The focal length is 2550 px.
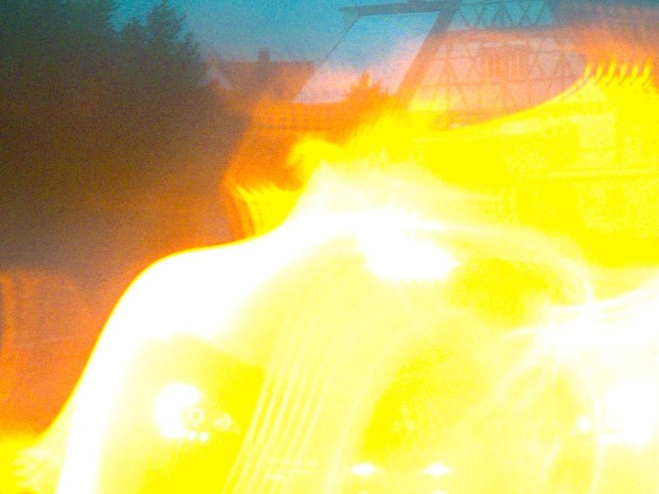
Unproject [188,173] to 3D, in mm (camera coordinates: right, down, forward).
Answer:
(-1949, -1006, 35205)

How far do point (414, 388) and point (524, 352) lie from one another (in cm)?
34

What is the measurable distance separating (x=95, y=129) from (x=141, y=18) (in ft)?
8.78

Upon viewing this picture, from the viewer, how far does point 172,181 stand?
116 ft

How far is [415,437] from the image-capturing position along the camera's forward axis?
7.23 meters

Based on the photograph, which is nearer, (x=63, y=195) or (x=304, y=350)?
(x=304, y=350)

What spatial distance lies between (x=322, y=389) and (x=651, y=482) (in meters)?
0.98

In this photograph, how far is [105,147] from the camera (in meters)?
34.1

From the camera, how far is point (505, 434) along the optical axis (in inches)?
285

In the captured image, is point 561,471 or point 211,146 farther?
point 211,146

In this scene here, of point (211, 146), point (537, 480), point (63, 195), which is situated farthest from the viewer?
point (211, 146)

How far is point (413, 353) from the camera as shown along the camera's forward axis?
7241 millimetres

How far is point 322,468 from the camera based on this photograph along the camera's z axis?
23.8ft

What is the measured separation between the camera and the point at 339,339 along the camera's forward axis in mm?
7324

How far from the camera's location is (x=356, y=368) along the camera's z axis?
7301 millimetres

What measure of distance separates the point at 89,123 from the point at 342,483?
1070 inches

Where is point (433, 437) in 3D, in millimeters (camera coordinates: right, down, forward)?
(297, 538, 7248)

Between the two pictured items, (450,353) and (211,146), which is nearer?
(450,353)

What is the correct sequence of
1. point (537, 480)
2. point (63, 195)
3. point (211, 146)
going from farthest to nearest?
point (211, 146), point (63, 195), point (537, 480)

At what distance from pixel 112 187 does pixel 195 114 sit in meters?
2.18

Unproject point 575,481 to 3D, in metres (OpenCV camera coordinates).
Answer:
(0.70, 0.66, 7.26)

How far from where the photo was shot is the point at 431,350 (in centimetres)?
727

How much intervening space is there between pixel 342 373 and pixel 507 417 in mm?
488
